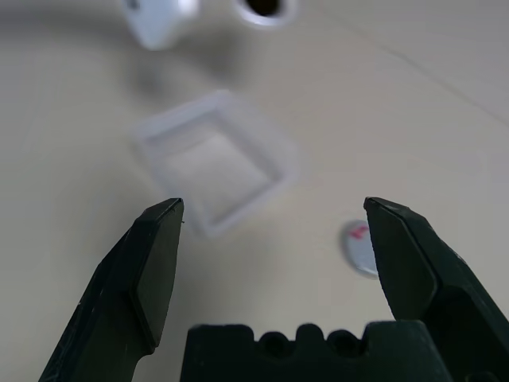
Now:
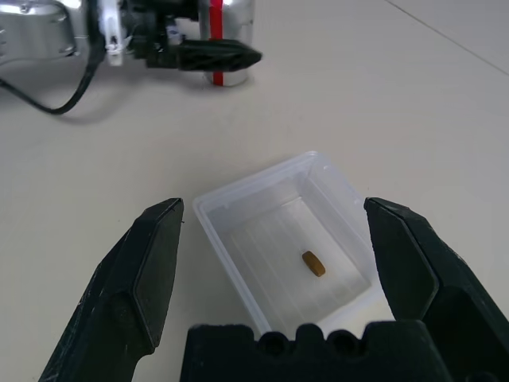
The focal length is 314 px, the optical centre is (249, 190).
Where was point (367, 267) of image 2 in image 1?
[277, 196]
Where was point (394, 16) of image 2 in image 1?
out of view
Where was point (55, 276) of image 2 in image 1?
out of view
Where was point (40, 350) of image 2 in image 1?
out of view
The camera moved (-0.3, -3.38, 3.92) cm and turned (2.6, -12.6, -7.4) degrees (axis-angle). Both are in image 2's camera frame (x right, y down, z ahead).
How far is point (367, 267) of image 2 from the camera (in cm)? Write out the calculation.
Match in image 1: (277, 196)
Lens distortion: small
Corrected for the turn = (277, 196) rotated by (-2.6, 12.6, 7.4) degrees = (347, 219)
Disparity in y = 219 - 267 = -48 px
Pixels from centre = 219 - 190 = 29 px
Depth = (focal length * move down - pixels from centre * move ahead) / disparity = (314 * (-3.38) - 29 * 3.92) / (-48) = (-1061.32 - 113.68) / (-48) = -1175 / (-48) = 24.5 cm
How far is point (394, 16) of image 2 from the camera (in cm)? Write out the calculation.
Match in image 1: out of view, so can't triangulate
Depth by eye ≈ 52.6 cm
